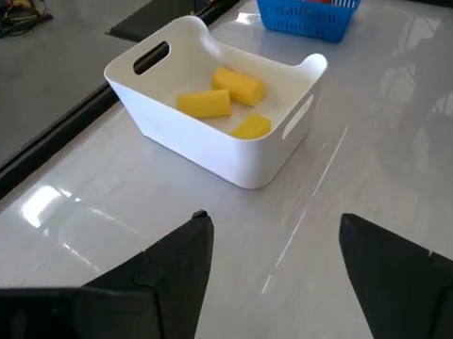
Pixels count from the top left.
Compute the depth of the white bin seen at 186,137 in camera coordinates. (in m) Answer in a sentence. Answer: In camera coordinates, the white bin seen at 186,137 has a depth of 0.300 m.
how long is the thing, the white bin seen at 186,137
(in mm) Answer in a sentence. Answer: Lengthwise, the white bin seen at 186,137 comes in at around 222 mm.
